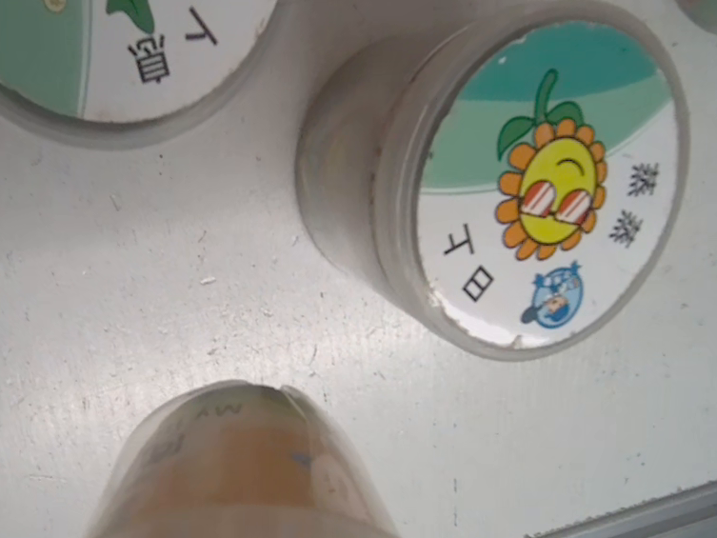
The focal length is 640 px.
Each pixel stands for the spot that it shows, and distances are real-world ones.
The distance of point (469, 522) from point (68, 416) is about 198 millimetres.
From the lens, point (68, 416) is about 221 millimetres away.
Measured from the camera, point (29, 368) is 211 millimetres away.
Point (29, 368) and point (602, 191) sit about 187 millimetres from each other.
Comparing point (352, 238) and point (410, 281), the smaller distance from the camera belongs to point (410, 281).
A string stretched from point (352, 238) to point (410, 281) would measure 33 millimetres.
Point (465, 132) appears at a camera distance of 169 millimetres.
